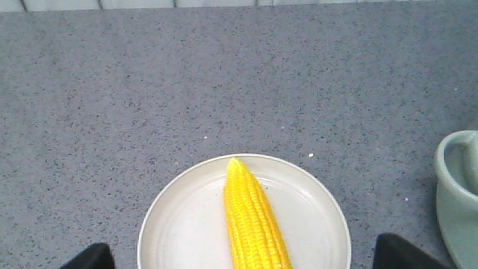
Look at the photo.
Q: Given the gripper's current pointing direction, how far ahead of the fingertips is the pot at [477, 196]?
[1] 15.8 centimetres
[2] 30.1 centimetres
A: 1
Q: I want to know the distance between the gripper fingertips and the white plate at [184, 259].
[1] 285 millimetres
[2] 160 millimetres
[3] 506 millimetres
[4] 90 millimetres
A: 1
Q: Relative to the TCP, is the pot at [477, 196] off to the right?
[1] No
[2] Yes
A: 2
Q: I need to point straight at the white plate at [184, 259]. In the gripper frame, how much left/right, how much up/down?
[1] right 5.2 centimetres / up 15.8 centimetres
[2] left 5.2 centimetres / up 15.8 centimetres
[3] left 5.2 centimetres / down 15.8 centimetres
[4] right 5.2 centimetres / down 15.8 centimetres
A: 3
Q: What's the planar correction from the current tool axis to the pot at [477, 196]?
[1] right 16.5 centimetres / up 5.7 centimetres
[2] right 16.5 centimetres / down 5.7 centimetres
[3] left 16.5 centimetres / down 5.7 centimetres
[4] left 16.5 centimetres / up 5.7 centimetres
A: 2
